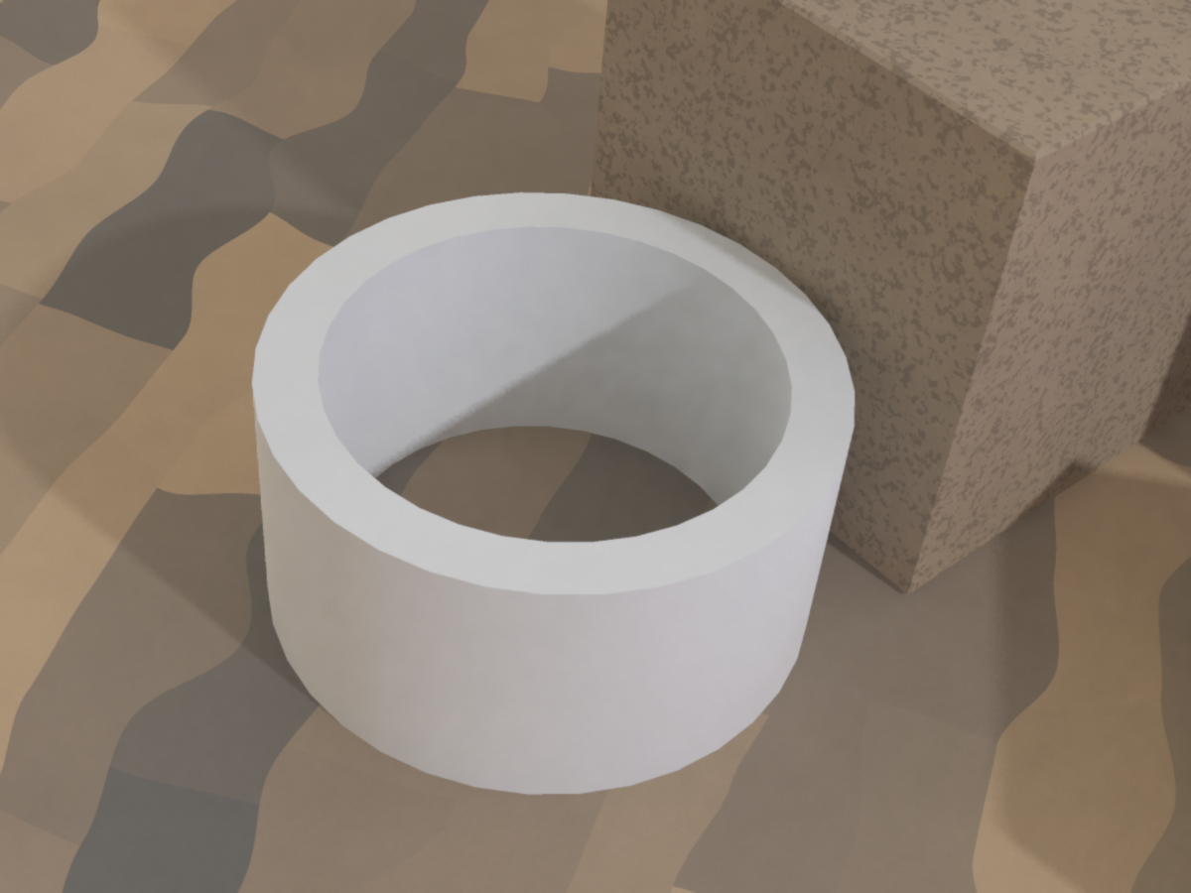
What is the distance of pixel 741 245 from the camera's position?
315 mm

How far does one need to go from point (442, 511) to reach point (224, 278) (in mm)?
81

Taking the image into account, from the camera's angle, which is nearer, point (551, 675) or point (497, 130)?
point (551, 675)

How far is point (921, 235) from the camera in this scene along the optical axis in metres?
0.28

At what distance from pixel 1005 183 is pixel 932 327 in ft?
0.11

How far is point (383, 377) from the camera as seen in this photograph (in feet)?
1.05

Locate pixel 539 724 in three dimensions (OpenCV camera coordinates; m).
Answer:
(-0.009, 0.043, 0.273)

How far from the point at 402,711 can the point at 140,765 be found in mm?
43

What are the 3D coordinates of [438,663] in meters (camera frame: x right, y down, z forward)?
(-0.023, 0.032, 0.267)

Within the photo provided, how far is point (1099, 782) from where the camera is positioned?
29.5 centimetres

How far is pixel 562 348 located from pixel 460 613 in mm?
88

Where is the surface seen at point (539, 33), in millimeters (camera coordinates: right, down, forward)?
(-14, -105, 452)

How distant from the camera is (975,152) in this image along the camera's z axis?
0.27 m

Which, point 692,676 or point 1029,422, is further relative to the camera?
point 1029,422

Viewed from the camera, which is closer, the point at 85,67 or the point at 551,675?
the point at 551,675

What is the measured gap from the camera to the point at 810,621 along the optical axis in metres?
0.32

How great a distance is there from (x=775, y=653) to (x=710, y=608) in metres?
0.03

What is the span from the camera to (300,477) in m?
0.27

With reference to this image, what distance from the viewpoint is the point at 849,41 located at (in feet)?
0.91

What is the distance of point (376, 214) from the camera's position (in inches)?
15.45

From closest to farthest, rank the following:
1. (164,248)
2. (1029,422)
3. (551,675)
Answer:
(551,675), (1029,422), (164,248)

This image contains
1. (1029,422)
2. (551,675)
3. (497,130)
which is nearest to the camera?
(551,675)

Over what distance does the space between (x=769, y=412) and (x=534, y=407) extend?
0.06m
